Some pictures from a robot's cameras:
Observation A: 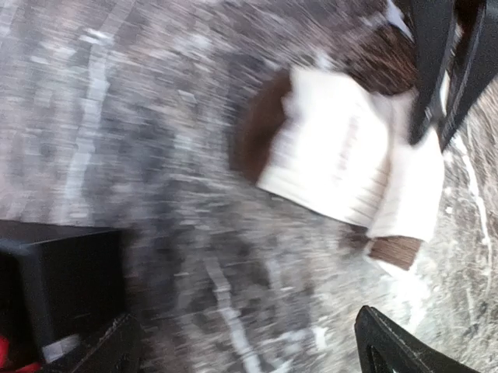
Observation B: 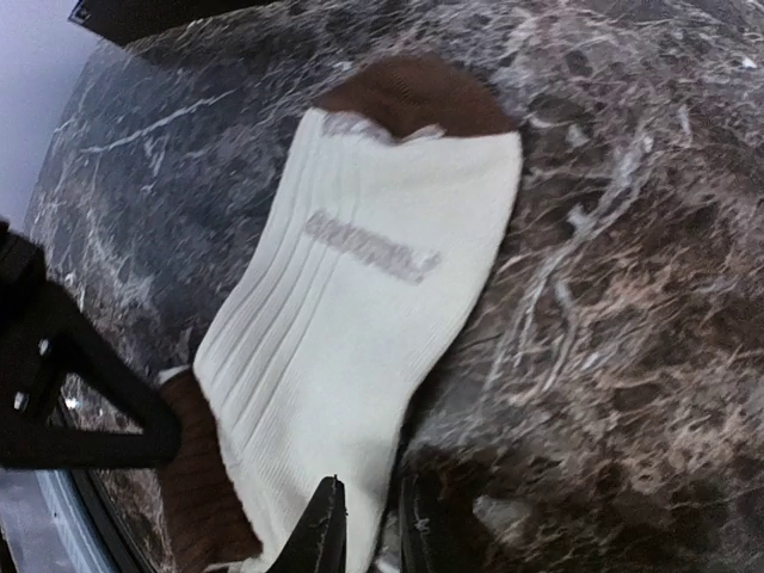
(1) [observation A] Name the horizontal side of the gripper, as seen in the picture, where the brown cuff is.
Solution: right
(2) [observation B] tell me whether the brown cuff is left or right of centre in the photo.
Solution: left
